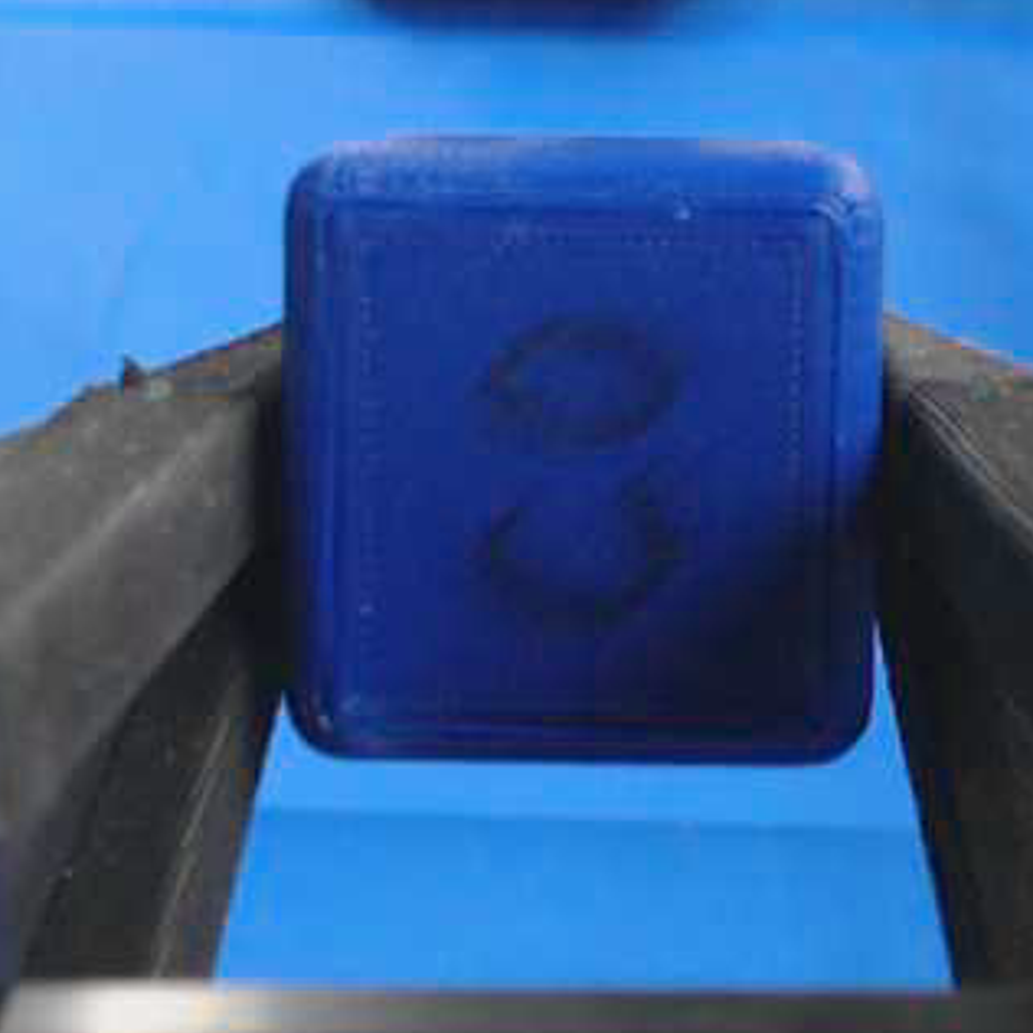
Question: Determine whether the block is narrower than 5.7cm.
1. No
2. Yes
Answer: 2.

